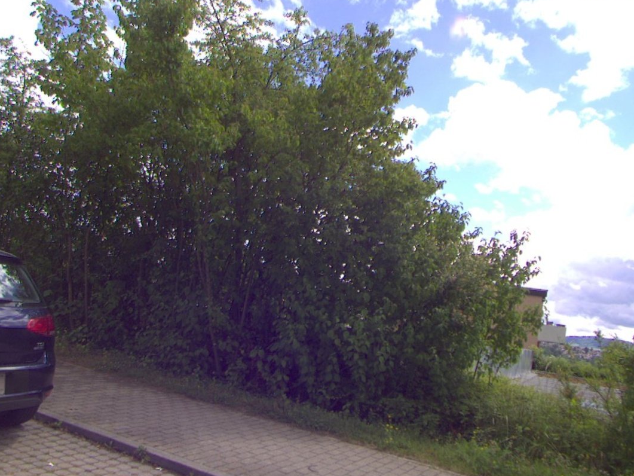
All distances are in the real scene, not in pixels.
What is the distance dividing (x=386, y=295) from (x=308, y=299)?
0.99 meters

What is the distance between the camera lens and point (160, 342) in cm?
818

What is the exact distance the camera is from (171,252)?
8.82 metres

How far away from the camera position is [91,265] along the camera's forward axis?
10.0m

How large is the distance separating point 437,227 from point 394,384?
6.51ft

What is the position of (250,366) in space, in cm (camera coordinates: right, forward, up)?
(-90, 790, -167)

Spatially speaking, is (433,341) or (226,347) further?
(226,347)

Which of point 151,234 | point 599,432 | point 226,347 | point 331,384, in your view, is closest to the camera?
point 599,432

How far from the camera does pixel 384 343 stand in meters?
6.88

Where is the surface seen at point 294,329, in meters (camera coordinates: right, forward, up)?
(-0.28, 7.04, -1.06)

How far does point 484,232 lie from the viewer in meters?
8.36

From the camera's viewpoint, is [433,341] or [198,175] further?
[198,175]

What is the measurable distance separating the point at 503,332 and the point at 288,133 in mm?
3554

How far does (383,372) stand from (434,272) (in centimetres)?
127

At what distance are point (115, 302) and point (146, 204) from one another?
1541mm

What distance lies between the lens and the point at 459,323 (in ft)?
21.8

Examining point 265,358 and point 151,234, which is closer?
point 265,358

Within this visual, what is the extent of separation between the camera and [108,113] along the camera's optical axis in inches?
327

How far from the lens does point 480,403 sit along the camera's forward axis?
6629mm

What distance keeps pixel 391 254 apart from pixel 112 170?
250 inches

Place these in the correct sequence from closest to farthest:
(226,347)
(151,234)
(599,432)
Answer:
1. (599,432)
2. (226,347)
3. (151,234)

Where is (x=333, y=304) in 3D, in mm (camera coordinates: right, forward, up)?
(213, 7400, -814)

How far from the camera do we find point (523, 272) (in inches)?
298
